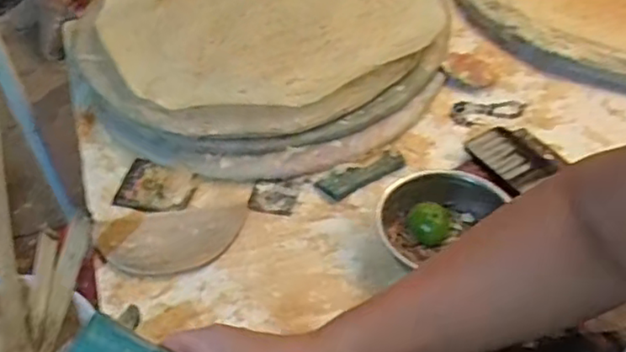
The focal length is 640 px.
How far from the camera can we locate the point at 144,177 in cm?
92.9

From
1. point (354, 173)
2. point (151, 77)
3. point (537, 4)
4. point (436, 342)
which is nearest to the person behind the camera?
point (436, 342)

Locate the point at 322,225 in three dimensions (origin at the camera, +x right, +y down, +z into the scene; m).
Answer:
(0.012, 0.066, 0.877)

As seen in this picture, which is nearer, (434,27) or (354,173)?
(354,173)

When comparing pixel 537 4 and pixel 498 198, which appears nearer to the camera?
pixel 498 198

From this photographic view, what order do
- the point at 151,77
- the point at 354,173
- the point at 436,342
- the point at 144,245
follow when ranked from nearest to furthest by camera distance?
1. the point at 436,342
2. the point at 144,245
3. the point at 354,173
4. the point at 151,77

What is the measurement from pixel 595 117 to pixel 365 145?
1.158ft

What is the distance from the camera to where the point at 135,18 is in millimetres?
1086

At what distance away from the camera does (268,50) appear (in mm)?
1051

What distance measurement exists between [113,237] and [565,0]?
827 millimetres

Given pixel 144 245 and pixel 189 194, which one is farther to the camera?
pixel 189 194

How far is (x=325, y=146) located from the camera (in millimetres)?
936

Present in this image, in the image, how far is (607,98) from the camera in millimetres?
1018

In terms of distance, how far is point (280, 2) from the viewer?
3.699ft

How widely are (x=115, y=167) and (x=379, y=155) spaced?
400 mm

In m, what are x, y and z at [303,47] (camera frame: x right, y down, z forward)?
(-0.017, -0.214, 1.058)

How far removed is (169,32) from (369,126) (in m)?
0.39

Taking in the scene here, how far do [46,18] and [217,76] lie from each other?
4.828 feet

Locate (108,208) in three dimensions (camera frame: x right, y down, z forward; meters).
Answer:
(-0.291, 0.047, 0.891)

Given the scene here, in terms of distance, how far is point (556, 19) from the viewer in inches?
42.51

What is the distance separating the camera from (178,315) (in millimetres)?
775

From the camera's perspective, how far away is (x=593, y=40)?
1053 millimetres

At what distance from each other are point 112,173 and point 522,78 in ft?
2.18
